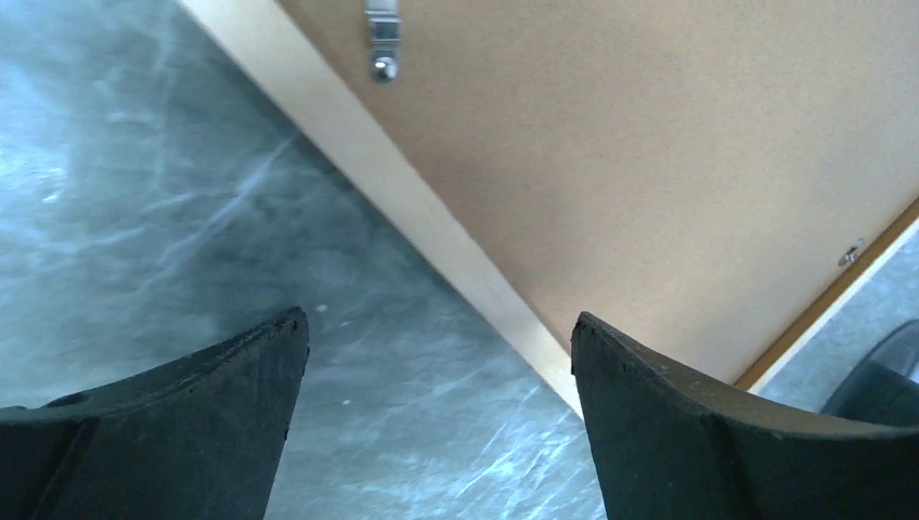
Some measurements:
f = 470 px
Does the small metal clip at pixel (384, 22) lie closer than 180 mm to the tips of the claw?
Yes

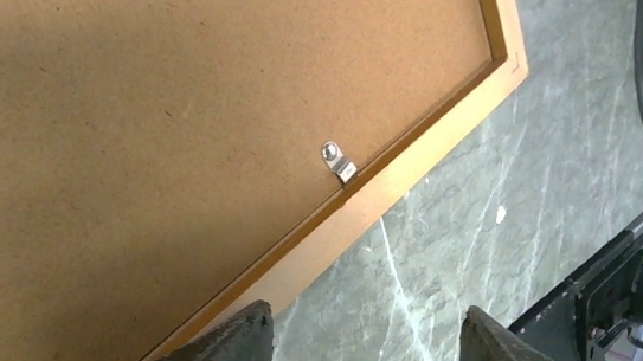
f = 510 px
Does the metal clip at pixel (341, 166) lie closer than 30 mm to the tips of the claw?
No

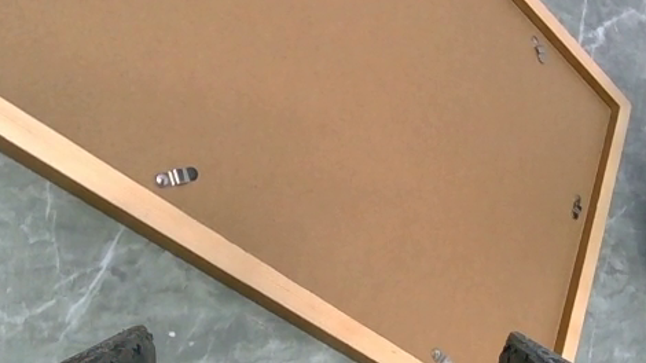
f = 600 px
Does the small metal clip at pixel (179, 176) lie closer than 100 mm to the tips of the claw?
No

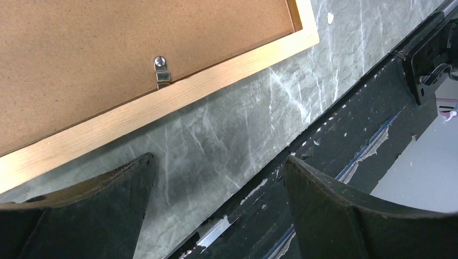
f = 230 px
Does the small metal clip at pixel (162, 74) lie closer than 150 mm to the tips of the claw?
Yes

